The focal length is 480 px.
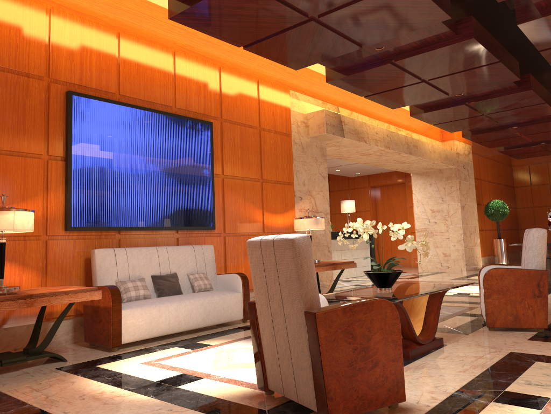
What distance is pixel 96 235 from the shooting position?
16.7 feet

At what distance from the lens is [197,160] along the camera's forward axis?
244 inches

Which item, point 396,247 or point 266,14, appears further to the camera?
point 396,247

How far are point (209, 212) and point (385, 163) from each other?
636cm

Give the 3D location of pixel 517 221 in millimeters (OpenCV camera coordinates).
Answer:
(9122, 1277, 17981)

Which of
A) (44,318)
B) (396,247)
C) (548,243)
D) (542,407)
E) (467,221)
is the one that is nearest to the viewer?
(542,407)

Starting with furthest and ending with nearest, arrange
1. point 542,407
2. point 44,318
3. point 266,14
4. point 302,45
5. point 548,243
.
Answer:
point 548,243
point 302,45
point 266,14
point 44,318
point 542,407

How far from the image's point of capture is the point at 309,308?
2.44 metres

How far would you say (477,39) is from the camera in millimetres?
5859

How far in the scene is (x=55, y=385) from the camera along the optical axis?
10.9 feet

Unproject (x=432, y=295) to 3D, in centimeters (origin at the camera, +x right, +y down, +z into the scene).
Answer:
(139, 95, 420)

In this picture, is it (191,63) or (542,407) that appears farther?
(191,63)

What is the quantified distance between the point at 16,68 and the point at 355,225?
3569 mm

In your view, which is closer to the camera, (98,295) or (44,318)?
(98,295)

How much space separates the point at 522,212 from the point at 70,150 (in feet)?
57.0

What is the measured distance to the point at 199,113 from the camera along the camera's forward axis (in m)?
6.40

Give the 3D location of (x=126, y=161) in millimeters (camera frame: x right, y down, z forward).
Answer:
(-1682, -298, 5392)

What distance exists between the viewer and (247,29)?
530 cm

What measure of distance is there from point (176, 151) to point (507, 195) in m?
15.0

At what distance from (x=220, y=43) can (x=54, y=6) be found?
7.86 ft

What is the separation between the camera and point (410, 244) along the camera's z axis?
3988 millimetres

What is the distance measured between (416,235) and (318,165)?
611cm

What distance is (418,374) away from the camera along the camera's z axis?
3.23 metres
